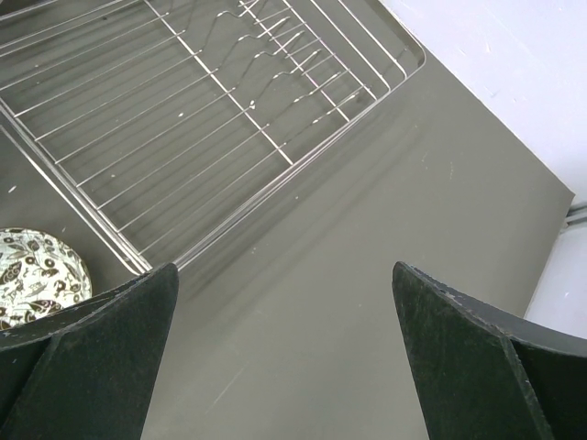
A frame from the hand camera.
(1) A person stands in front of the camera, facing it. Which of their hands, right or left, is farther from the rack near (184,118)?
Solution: left
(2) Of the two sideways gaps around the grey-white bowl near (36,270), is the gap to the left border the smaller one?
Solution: yes
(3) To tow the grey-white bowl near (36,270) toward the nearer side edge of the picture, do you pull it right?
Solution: no
